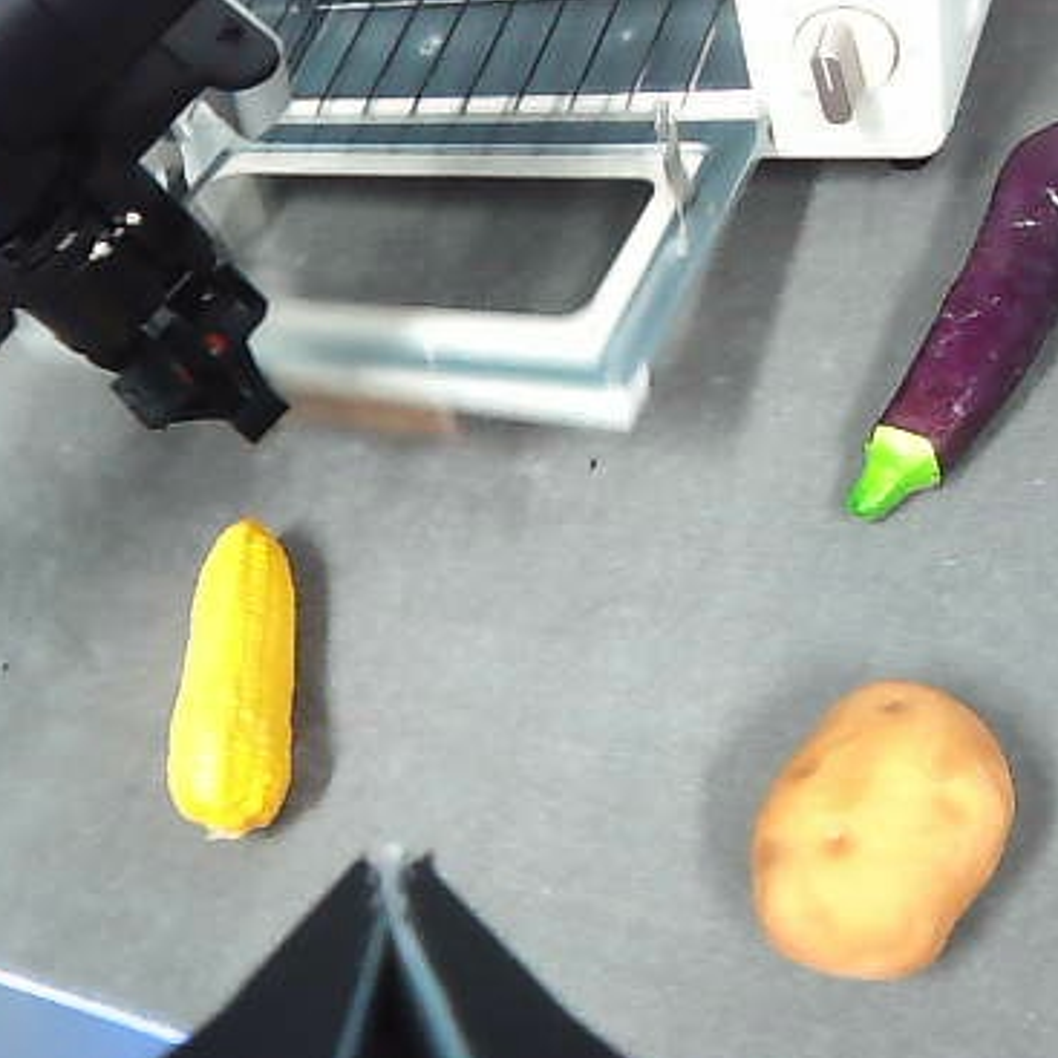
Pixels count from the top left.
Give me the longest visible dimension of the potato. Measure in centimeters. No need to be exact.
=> 9
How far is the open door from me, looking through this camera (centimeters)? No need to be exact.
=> 61
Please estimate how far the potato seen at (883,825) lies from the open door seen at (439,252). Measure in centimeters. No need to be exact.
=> 36
